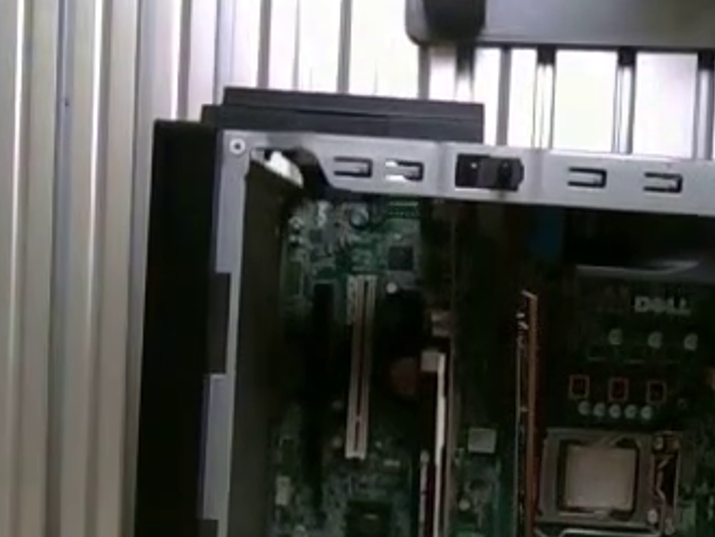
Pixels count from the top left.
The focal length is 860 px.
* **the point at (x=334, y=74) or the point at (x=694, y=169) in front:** the point at (x=694, y=169)
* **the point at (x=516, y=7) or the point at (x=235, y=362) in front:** the point at (x=235, y=362)
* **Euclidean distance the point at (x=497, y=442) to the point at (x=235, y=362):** 7.0 inches
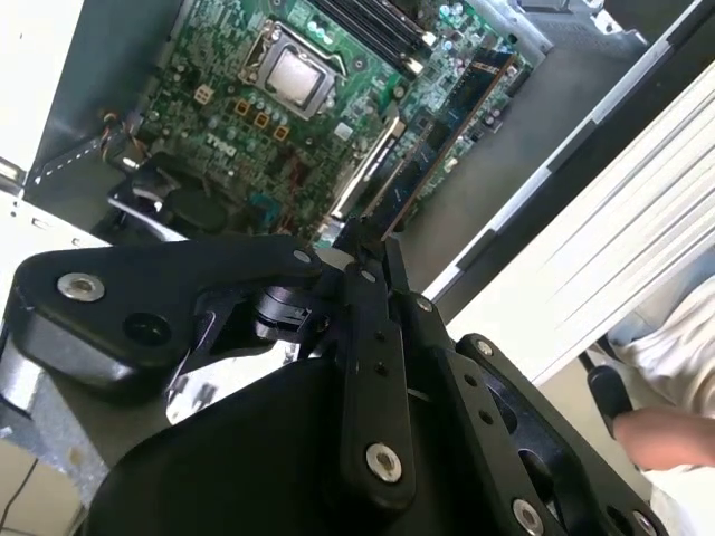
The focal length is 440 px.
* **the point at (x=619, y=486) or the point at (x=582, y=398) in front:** the point at (x=619, y=486)
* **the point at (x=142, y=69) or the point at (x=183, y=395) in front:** the point at (x=142, y=69)
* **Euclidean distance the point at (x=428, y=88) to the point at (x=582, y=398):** 67.3 inches
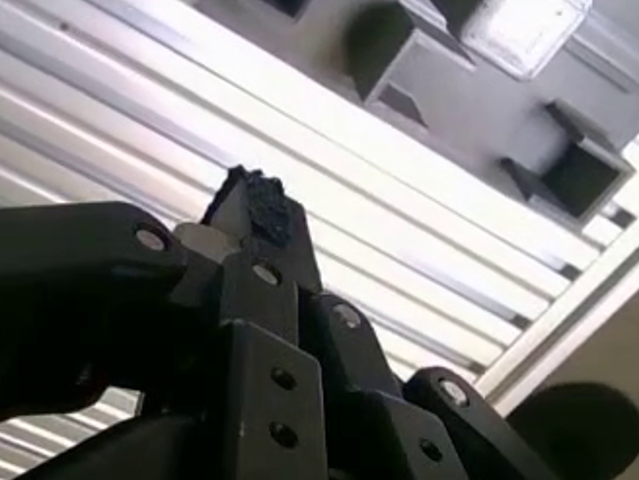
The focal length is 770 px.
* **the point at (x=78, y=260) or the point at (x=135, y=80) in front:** the point at (x=78, y=260)
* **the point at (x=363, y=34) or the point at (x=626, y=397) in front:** the point at (x=363, y=34)
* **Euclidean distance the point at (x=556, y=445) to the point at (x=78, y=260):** 66.5 inches
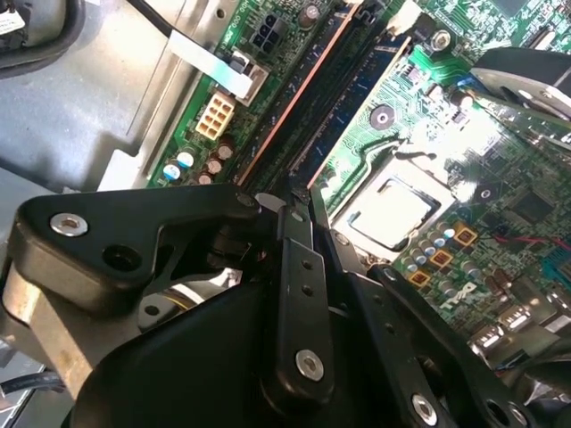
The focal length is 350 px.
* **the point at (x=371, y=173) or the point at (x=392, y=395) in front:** the point at (x=392, y=395)
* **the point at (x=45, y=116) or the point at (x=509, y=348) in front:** the point at (x=45, y=116)
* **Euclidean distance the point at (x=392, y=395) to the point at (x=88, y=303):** 2.3 inches
